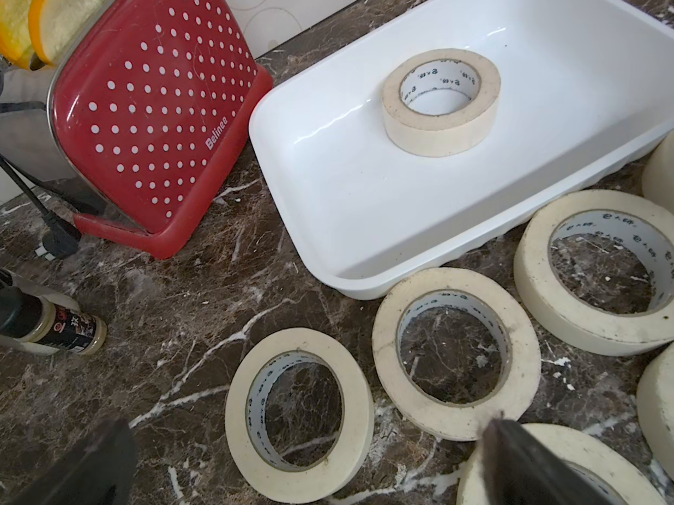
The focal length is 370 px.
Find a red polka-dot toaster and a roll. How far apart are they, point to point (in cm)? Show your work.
Red polka-dot toaster: pixel (160, 84), depth ≈ 34.7 cm
Roll: pixel (603, 213), depth ≈ 28.7 cm
Offset across the image ≈ 38.9 cm
Depth offset = 34.7 - 28.7 = 6.0 cm
Straight-line distance = √(offset across the image² + depth offset²) = √(38.9² + 6.0²) = 39.4 cm
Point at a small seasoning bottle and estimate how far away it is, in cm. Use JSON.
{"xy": [18, 315], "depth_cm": 31.8}
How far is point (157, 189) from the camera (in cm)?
36.8
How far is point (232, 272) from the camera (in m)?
0.397
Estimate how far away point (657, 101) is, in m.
0.321
